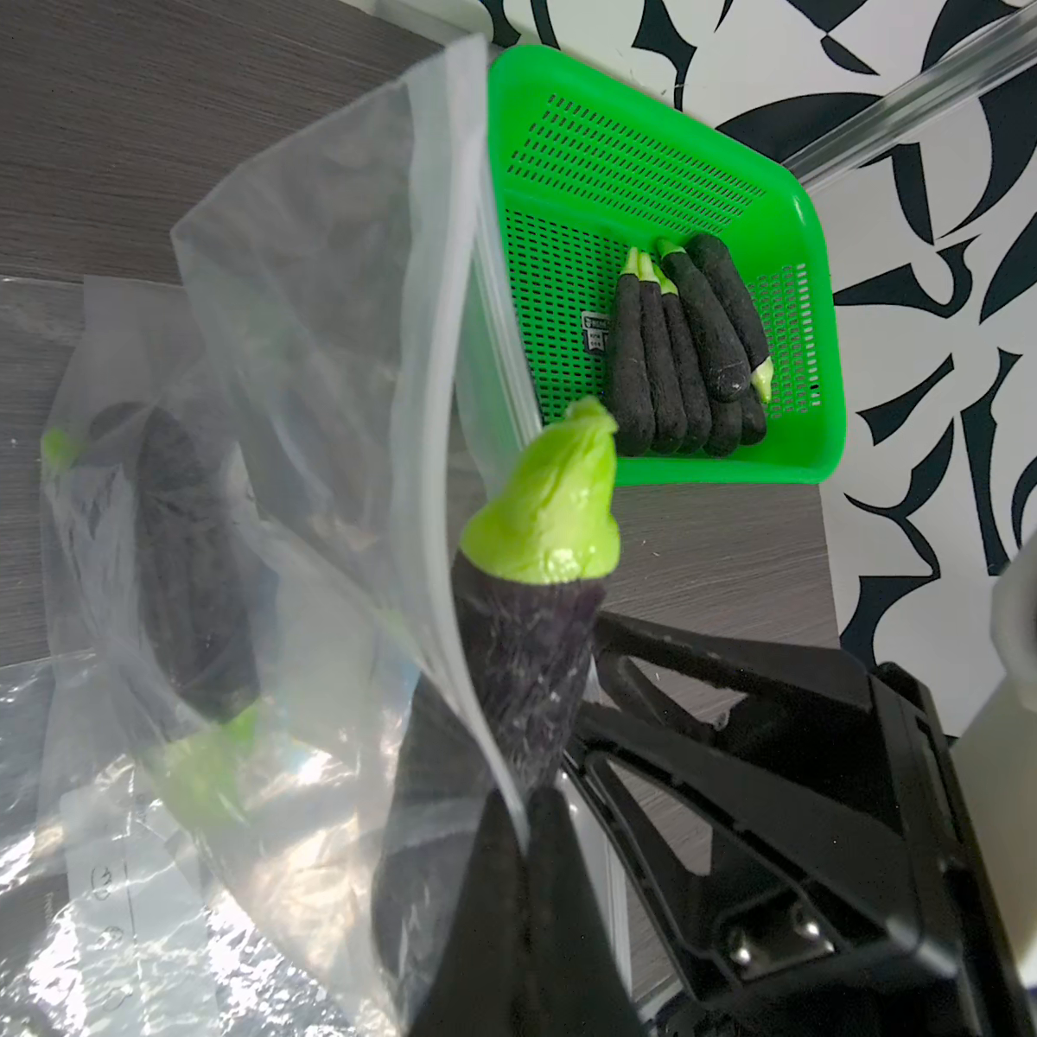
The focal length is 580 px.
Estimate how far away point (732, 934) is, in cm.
13.7
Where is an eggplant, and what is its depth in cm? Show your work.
Pixel: (726, 372)
Endpoints: (680, 246), (737, 400)
Apparent size = √((737 − 680)² + (400 − 246)²) = 164 px
True size ≈ 13.7 cm
Depth = focal length × true size / apparent size = 580 × 13.7 / 164 = 48.5 cm
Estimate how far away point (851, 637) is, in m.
0.71
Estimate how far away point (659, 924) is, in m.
0.15
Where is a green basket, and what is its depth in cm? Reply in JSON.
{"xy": [616, 174], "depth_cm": 45.2}
